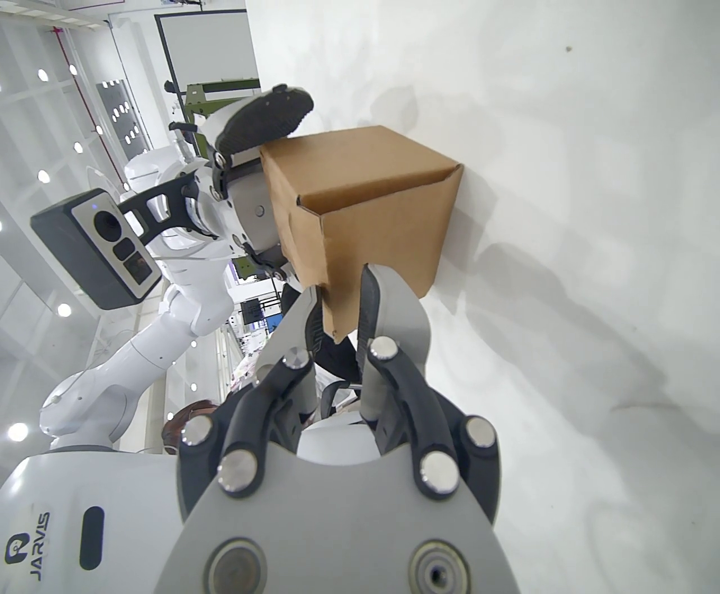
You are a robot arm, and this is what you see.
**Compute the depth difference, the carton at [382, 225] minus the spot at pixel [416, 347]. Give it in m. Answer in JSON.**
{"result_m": 0.02}

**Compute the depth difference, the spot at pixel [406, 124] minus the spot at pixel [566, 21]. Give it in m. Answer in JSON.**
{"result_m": 0.08}

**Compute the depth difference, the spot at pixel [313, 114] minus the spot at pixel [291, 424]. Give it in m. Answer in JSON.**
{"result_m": 0.21}

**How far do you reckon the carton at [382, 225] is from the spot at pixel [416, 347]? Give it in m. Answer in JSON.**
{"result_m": 0.05}

